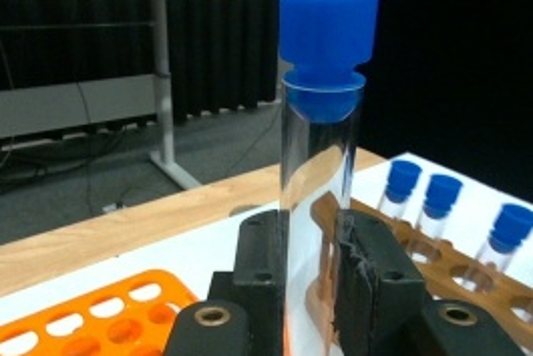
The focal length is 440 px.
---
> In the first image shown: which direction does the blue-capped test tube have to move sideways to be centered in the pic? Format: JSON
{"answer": "left"}
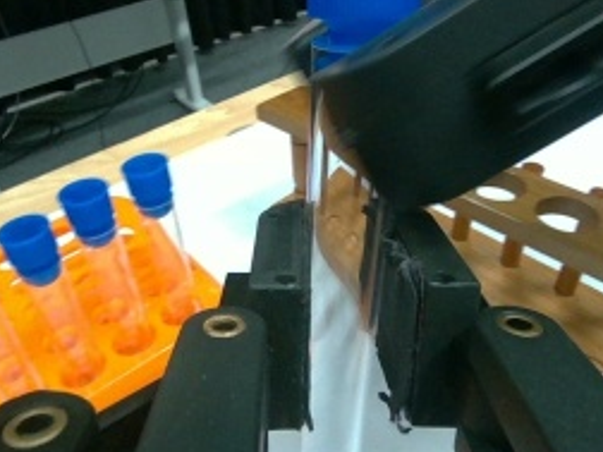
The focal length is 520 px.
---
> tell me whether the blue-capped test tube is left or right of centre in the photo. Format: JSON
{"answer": "left"}
